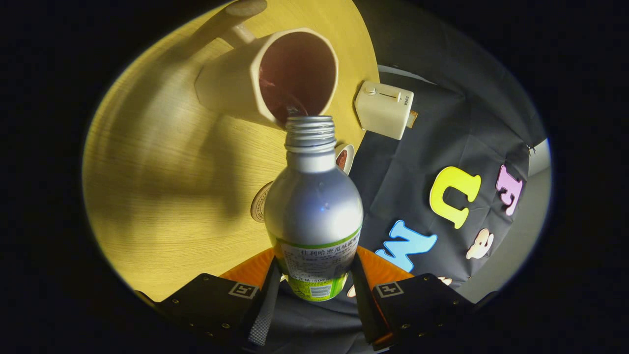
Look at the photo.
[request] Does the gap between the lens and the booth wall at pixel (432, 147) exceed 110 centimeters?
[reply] No.
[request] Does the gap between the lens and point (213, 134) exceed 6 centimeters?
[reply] Yes.
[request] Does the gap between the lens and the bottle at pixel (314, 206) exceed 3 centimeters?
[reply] Yes.
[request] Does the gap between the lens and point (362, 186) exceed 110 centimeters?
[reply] No.
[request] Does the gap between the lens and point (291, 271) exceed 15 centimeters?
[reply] No.
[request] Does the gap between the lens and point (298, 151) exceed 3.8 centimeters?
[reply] Yes.
